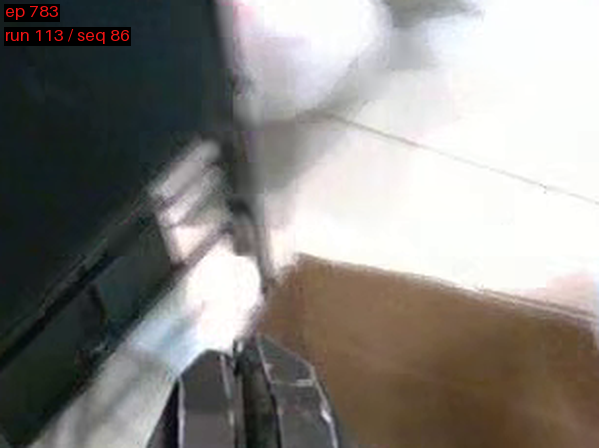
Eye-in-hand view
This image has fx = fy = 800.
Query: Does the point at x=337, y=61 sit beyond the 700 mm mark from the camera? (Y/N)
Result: Y
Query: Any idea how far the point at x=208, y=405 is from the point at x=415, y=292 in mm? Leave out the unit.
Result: 460
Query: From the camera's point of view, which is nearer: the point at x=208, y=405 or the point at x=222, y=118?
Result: point at x=208, y=405
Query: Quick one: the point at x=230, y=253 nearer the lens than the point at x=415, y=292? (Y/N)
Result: N
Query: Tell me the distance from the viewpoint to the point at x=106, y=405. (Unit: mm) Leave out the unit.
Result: 963
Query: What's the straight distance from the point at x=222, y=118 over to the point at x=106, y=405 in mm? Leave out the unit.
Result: 397
